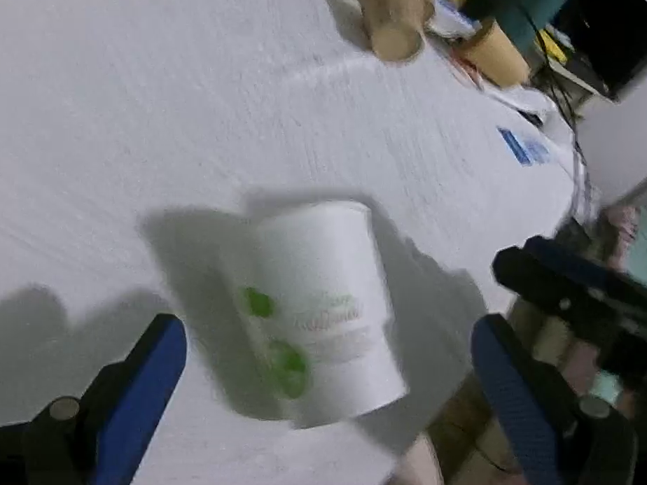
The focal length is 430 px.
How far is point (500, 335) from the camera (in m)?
0.099
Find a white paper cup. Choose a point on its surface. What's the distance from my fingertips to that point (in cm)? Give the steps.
Where the fingertips would meet: at (325, 315), depth ≈ 13.1 cm
White paper cup: at (310, 290), depth ≈ 15.9 cm
Forward = object depth − fingertip depth = 15.9 − 13.1 = 2.8 cm
Right of the fingertips ≈ -0.6 cm
Down from the fingertips ≈ -0.2 cm
Total distance = √(forward² + right² + down²) = √(2.8² + (-0.6)² + (-0.2)²) = 2.9 cm
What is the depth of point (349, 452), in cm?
18.5
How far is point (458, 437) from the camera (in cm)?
86.7
